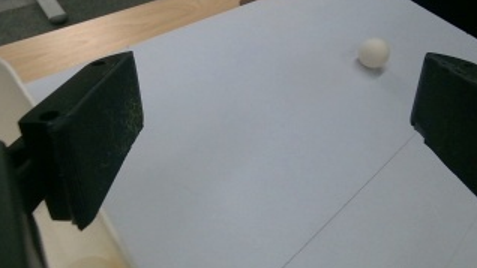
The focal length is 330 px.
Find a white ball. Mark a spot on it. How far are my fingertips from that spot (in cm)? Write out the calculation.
Where the fingertips would meet: at (270, 83), depth: about 10.8 cm
White ball: at (374, 48), depth: about 41.9 cm
Ahead = object depth - fingertip depth = 41.9 - 10.8 = 31.1 cm
Right of the fingertips: about 14.8 cm
Down from the fingertips: about -5.8 cm
Total distance = sqrt(ahead^2 + right^2 + down^2) = sqrt(31.1^2 + 14.8^2 + (-5.8)^2) = 34.9 cm
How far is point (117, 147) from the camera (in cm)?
8.5
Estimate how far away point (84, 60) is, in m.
0.404
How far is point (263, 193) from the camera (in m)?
0.295
